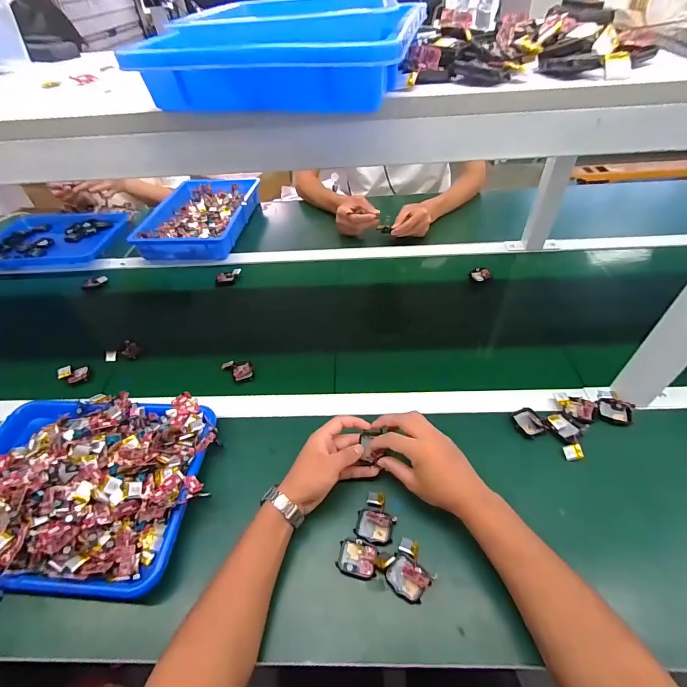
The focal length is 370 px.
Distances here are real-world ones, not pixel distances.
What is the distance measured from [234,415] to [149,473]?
14.2cm

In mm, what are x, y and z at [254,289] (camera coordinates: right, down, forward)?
(-197, -119, 816)

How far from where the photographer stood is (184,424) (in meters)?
0.545

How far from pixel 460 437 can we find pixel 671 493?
263mm

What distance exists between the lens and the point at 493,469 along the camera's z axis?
1.741 ft

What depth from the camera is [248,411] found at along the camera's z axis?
608mm

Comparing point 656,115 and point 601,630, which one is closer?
point 601,630

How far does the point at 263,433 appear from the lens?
0.571 metres

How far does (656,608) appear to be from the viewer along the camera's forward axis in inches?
15.99

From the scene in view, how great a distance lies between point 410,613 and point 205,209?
3.227ft

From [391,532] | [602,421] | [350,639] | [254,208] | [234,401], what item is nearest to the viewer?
[350,639]

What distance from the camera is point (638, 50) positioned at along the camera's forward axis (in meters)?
0.334

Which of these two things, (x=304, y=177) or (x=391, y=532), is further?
(x=304, y=177)

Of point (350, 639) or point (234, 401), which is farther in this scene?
point (234, 401)

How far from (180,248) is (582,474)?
2.935 feet

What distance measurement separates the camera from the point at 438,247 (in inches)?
34.99

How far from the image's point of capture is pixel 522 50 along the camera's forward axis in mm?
330

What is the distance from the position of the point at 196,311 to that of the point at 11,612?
19.78 inches

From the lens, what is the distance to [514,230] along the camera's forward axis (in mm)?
935

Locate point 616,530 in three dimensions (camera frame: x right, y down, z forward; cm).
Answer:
(33.9, 23.3, 45.8)

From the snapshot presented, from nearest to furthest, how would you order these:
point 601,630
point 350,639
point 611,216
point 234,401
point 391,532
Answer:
point 601,630, point 350,639, point 391,532, point 234,401, point 611,216

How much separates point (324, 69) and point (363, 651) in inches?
21.18

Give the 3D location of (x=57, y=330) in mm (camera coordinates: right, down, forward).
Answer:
(-606, -28, 783)
